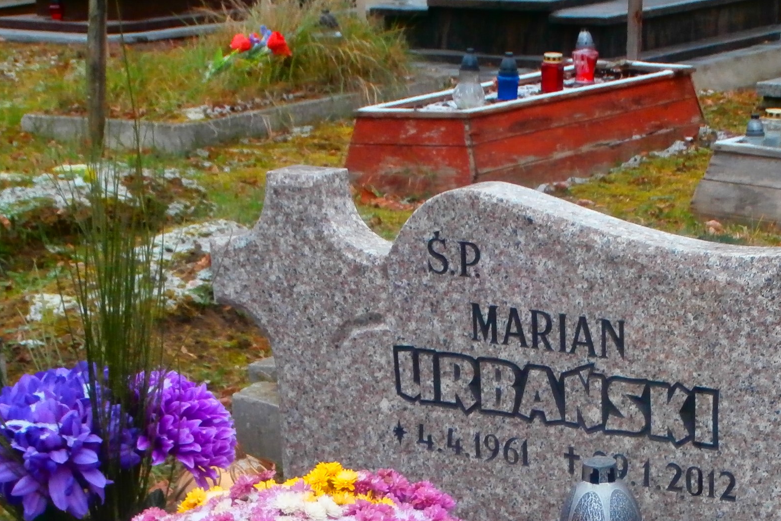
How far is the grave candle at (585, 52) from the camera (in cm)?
801.3
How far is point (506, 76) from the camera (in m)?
7.551
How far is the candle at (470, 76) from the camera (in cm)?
746.1
